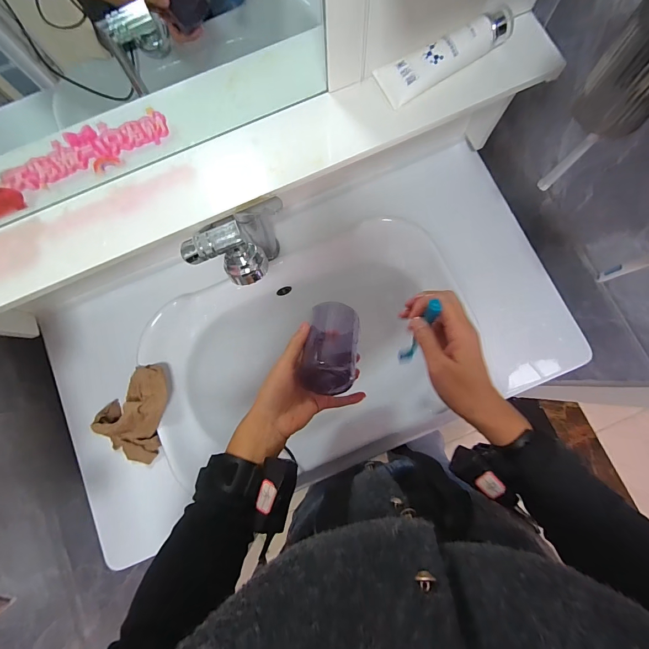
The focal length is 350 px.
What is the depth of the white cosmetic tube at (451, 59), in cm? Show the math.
Edges: (382, 91), (513, 23)
True span: about 17.7 cm
Span in the image = sqrt((513 - 382)^2 + (91 - 23)^2) = 148 px
Depth = focal length * true span / span in the image = 350 * 17.7 / 148 = 41.9 cm
